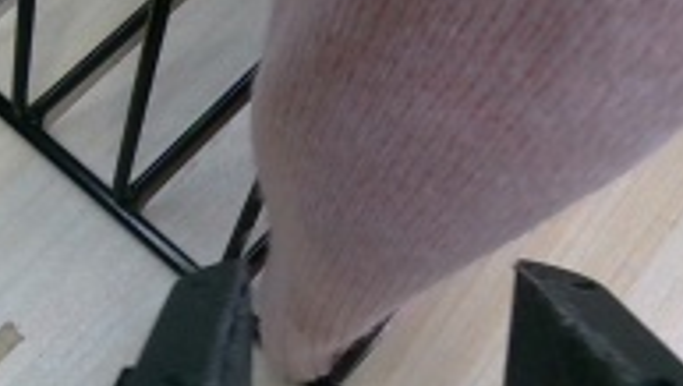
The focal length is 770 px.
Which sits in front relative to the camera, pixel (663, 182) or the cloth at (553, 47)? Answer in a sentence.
That's the cloth at (553, 47).
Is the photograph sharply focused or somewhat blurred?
Somewhat blurred.
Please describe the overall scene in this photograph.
A pinkish, ribbed piece of fabric hangs close to the camera, in front of a black rack-like frame made of thin bars. The frame rests on a pale surface with a wood-like grain. Two dark gripper fingers are visible along the lower edge of the view.
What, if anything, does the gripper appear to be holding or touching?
It is unclear whether it is touching anything; the lower end of a pinkish fabric is near the left finger.
